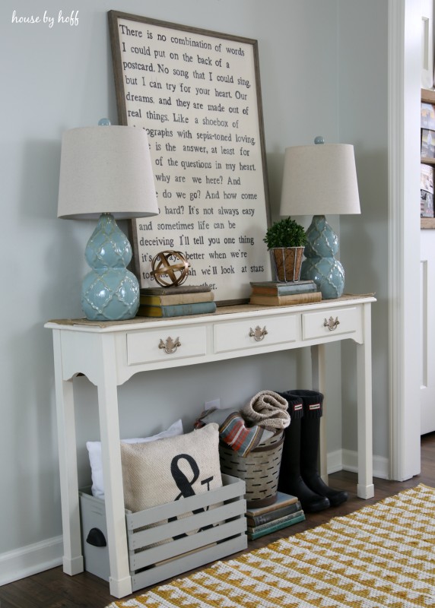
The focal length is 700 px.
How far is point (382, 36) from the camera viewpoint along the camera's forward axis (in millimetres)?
2930

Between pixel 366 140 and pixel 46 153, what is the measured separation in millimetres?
1464

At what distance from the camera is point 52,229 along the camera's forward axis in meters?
2.23

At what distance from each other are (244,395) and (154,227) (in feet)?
2.67

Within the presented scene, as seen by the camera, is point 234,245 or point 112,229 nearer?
point 112,229

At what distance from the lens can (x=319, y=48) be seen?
10.0 ft

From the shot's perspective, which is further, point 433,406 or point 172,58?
point 433,406

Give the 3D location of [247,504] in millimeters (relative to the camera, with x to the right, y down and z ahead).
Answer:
(106, 707, 2467)

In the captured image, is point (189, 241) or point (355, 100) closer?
point (189, 241)

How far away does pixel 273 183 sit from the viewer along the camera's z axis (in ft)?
9.55

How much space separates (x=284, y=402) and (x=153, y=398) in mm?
488

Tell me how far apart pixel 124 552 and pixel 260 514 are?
1.95 feet

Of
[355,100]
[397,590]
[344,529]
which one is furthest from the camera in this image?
[355,100]

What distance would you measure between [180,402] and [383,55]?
1.67 metres

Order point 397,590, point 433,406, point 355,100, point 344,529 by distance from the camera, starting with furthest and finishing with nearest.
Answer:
point 433,406
point 355,100
point 344,529
point 397,590

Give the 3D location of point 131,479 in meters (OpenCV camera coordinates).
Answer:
(-0.26, 0.53, 2.12)

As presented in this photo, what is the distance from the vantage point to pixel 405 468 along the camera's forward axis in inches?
118

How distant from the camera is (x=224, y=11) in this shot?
2711mm

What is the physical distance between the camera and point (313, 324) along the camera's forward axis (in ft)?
8.41

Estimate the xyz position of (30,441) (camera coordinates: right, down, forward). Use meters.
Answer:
(-0.59, 0.43, 2.21)

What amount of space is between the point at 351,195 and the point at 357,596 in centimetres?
144

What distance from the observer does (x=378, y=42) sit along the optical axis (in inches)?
116

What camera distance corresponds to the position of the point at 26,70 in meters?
2.17
